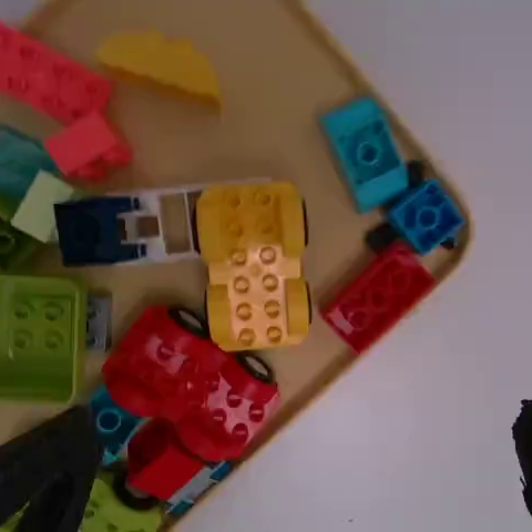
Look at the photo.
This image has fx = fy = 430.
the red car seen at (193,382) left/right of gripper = Left
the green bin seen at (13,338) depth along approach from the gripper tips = 0.117 metres
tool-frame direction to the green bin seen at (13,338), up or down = Down
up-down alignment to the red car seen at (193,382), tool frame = 0.092 metres down
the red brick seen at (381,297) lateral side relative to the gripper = Right
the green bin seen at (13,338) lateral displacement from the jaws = 0.155 metres to the left
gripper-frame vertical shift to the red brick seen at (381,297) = 0.056 metres down
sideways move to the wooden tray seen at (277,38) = 0.018 metres to the left
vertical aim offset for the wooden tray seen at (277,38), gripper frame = 0.084 metres up
